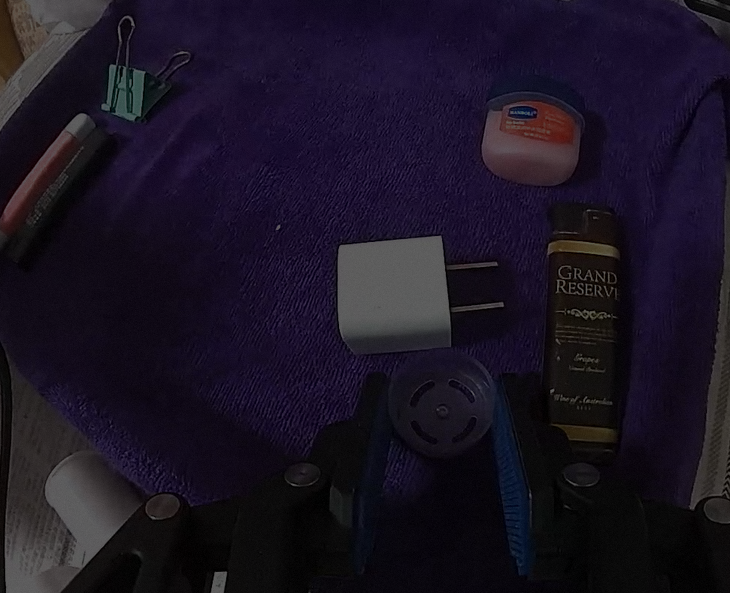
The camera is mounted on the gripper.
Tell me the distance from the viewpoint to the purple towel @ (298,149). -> 17.5cm
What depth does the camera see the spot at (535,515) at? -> 6.9cm
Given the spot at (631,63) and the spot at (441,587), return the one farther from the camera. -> The spot at (631,63)
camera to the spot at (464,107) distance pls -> 16.7cm
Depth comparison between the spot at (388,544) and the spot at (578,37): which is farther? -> The spot at (578,37)
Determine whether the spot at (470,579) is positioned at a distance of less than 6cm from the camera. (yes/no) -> No
